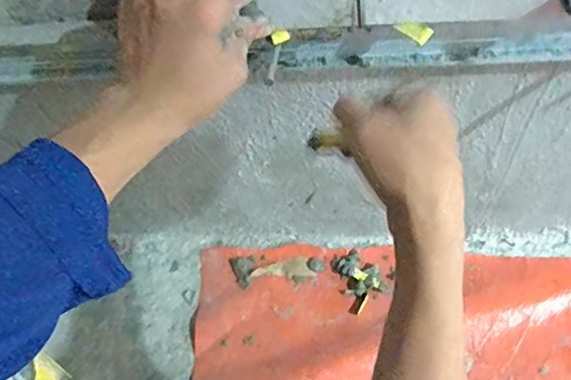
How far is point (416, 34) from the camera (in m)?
0.39
